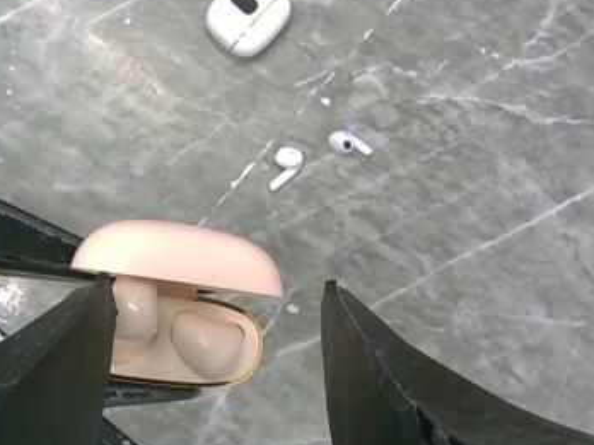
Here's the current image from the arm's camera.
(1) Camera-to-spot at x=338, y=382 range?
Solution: approx. 0.12 m
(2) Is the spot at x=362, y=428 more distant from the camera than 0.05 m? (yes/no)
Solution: yes
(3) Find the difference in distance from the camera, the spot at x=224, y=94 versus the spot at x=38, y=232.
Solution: approx. 0.29 m
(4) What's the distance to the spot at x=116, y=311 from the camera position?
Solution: approx. 0.15 m
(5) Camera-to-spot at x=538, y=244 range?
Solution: approx. 0.49 m
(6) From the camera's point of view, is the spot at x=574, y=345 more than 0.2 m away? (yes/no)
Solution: yes
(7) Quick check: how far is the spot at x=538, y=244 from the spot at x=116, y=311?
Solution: approx. 0.40 m
